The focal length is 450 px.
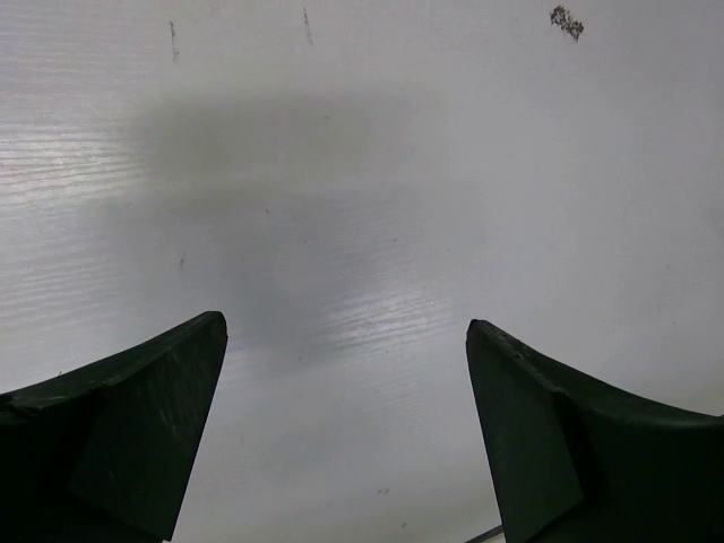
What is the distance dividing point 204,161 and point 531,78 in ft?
0.68

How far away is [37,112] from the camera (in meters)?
0.18

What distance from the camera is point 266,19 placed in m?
0.21

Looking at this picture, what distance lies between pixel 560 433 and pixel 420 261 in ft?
0.67

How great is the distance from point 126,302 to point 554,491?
0.670 feet

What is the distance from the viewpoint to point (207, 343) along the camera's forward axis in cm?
13.4

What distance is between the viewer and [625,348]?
386 mm

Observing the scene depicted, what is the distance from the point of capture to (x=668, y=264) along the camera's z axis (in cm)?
38.3

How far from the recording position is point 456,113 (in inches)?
10.43

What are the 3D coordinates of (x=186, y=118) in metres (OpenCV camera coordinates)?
(-0.083, -0.074, 0.208)

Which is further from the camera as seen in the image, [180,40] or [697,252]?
[697,252]

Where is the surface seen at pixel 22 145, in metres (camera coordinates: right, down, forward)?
(-0.143, -0.055, 0.185)

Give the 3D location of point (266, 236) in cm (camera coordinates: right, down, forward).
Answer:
(-5.1, -2.1, 23.6)

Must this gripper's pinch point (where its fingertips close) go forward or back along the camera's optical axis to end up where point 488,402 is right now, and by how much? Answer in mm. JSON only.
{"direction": "back", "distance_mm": 25}

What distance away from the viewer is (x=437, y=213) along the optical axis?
276 mm

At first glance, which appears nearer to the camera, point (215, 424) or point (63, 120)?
point (63, 120)

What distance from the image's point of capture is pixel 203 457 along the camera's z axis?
25.2cm

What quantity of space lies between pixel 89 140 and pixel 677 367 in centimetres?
50.7

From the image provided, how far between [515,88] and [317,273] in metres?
0.17

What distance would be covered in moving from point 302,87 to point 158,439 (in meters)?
0.18

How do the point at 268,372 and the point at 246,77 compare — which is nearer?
the point at 246,77

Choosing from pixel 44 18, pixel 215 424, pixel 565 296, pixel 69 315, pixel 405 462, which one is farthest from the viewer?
pixel 565 296

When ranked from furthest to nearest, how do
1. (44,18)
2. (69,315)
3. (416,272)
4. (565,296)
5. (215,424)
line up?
(565,296) → (416,272) → (215,424) → (69,315) → (44,18)

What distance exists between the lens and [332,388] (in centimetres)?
27.5

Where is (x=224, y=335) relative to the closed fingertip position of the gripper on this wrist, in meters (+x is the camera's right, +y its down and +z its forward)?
(-0.041, 0.004, 0.003)

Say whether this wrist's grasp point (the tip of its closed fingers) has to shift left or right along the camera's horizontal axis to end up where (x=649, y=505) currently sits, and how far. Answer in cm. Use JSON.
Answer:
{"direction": "right", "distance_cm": 4.4}

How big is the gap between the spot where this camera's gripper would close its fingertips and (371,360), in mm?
138
